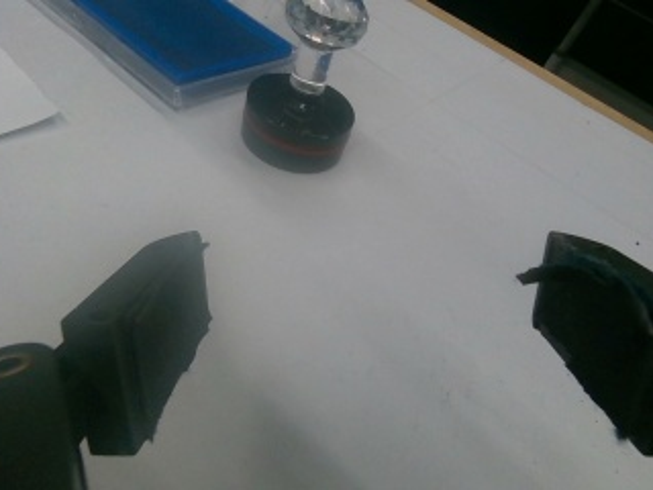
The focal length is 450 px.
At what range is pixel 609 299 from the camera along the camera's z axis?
0.244 feet

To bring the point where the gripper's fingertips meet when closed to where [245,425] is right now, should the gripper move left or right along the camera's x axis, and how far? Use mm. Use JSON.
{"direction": "left", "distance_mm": 35}

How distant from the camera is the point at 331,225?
0.195 meters

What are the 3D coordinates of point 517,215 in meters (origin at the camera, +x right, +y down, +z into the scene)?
(0.105, -0.016, 0.242)

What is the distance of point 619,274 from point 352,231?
12.8 centimetres

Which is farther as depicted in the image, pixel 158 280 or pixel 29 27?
pixel 29 27

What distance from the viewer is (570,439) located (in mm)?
158

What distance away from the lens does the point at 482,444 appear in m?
0.147

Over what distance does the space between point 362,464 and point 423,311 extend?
6.6 centimetres

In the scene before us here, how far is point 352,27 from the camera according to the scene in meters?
0.177

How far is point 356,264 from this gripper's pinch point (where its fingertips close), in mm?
72

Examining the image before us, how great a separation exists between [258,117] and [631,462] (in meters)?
0.202

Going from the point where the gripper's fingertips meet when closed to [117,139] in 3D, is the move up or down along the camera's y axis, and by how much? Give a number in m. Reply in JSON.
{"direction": "up", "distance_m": 0.052}

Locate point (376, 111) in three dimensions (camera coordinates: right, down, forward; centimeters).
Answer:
(3.1, -8.2, 27.2)

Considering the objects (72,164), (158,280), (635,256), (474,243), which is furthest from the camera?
(635,256)

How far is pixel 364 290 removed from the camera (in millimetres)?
176

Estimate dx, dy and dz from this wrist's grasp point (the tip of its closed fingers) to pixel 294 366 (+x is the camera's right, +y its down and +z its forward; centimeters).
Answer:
(-2.2, 3.4, 3.5)

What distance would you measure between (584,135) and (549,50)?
1460 millimetres

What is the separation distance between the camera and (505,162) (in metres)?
0.277

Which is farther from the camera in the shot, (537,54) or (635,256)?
(537,54)

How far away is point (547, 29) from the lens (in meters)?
1.514

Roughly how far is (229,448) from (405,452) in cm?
5.4

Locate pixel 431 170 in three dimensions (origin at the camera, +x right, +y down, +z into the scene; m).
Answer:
(0.059, -0.041, 0.246)

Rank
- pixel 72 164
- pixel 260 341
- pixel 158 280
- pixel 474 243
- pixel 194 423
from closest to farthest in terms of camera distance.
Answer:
pixel 158 280 → pixel 194 423 → pixel 260 341 → pixel 72 164 → pixel 474 243

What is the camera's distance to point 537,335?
0.611ft

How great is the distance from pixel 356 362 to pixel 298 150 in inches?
3.92

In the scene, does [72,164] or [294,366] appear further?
[72,164]
